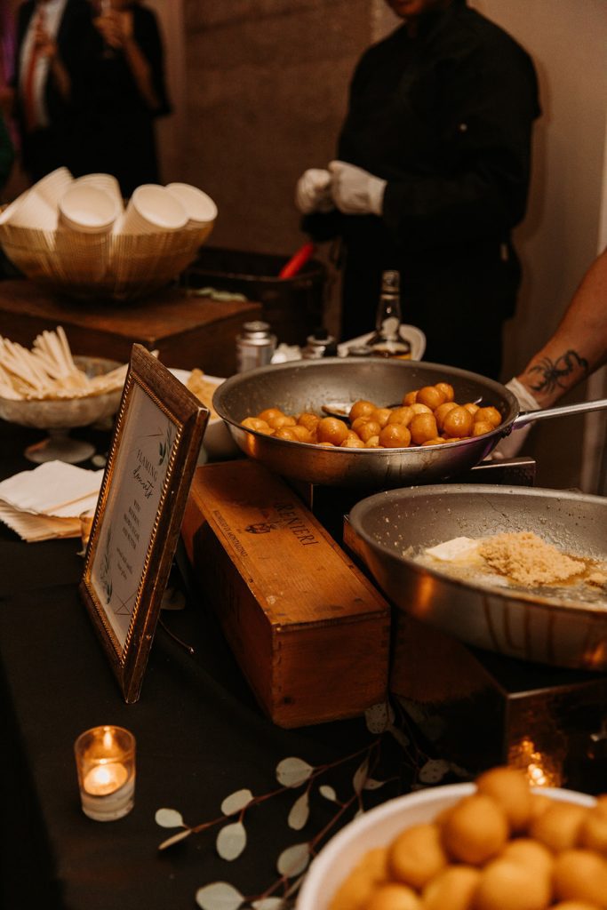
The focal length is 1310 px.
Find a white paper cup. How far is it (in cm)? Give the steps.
Location: (153, 211)
Endpoints: (123, 215), (184, 209)
Apparent size = √((184 − 123)² + (215 − 209)²) = 61 px
Actual size ≈ 7.9 cm
Depth = focal length × actual size ÷ apparent size = 1310 × 7.9 ÷ 61 = 169.7 cm
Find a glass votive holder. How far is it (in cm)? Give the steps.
Location: (106, 771)
Endpoints: (105, 725), (107, 821)
Apparent size = √((107 − 105)² + (821 − 725)²) = 96 px
Actual size ≈ 6.7 cm
Depth = focal length × actual size ÷ apparent size = 1310 × 6.7 ÷ 96 = 91.4 cm
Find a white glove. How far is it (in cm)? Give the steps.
Location: (523, 433)
Endpoints: (507, 457), (524, 387)
Apparent size = √((524 − 507)² + (457 − 387)²) = 72 px
Actual size ≈ 8.1 cm
Depth = focal length × actual size ÷ apparent size = 1310 × 8.1 ÷ 72 = 147.4 cm
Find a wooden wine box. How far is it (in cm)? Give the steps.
Location: (286, 596)
Endpoints: (207, 465), (355, 714)
Apparent size = √((355 − 207)² + (714 − 465)²) = 290 px
Actual size ≈ 22.4 cm
Depth = focal length × actual size ÷ apparent size = 1310 × 22.4 ÷ 290 = 101.2 cm
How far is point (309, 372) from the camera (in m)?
1.313
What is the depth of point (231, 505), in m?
1.150
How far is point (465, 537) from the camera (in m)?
1.032
